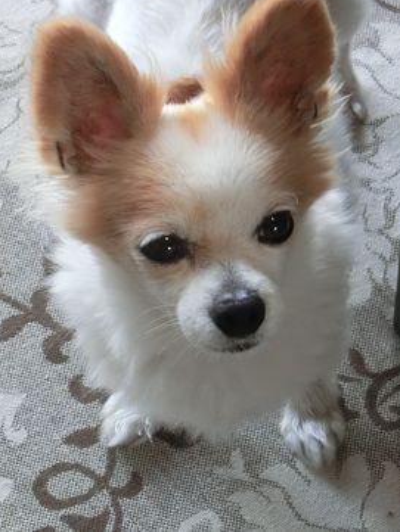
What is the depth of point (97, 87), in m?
0.941
